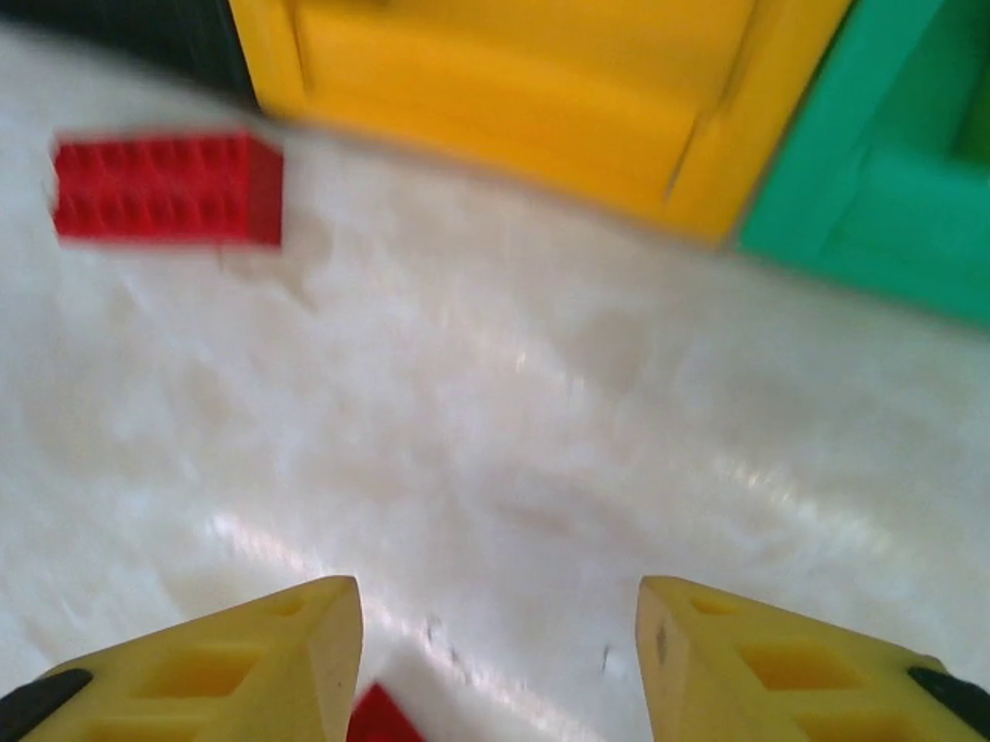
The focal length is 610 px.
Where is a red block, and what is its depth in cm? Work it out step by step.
Pixel: (201, 189)
Edges: (60, 182), (282, 191)
Size in pixels = √((282 - 60)² + (191 - 182)²) = 222 px
Real size ≈ 6.5 cm
Depth = focal length · real size / size in pixels = 610 · 6.5 / 222 = 17.9 cm
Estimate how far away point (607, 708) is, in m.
0.172
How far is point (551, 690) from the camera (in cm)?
17.5
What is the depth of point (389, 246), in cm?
18.1
